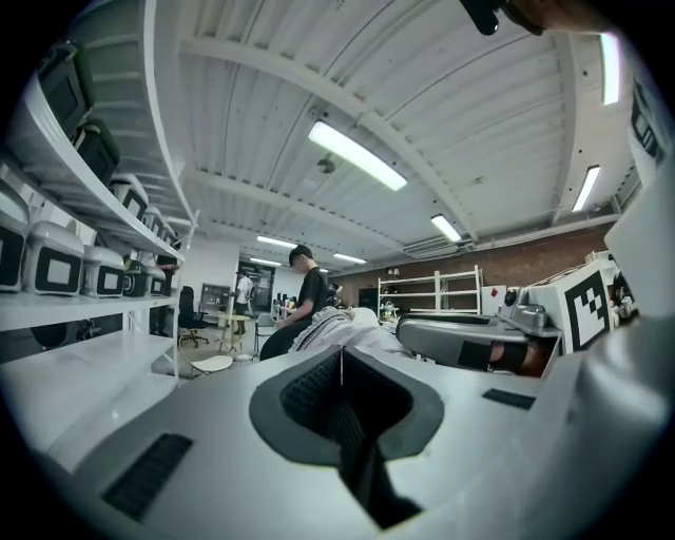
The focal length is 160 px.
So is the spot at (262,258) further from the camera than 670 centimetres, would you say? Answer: No
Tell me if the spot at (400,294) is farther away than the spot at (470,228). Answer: Yes
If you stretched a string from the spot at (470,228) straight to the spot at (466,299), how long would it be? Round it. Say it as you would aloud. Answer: One hundred seventy-seven centimetres
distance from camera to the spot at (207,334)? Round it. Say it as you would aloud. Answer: Three hundred thirteen centimetres
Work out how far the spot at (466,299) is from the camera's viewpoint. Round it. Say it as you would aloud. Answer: Three hundred thirty-nine centimetres
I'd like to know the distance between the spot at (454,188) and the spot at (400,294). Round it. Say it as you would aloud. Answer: Three hundred twenty-two centimetres
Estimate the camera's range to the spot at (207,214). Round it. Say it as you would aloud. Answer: Three hundred sixteen centimetres
